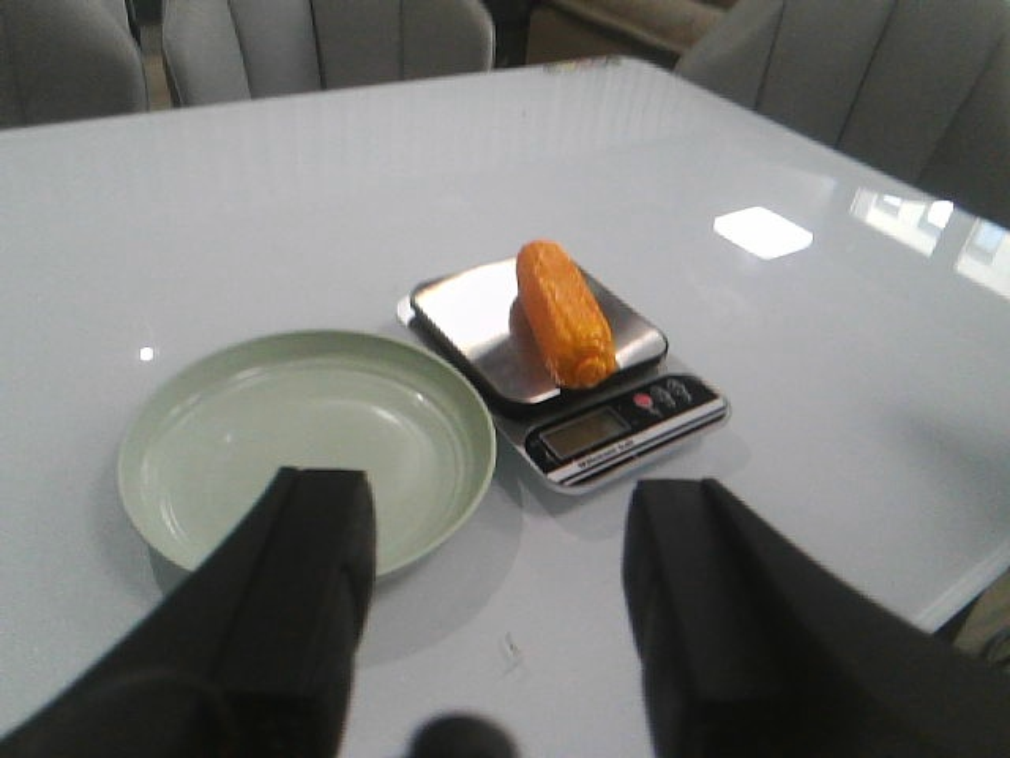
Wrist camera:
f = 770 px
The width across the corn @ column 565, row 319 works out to 43 mm.
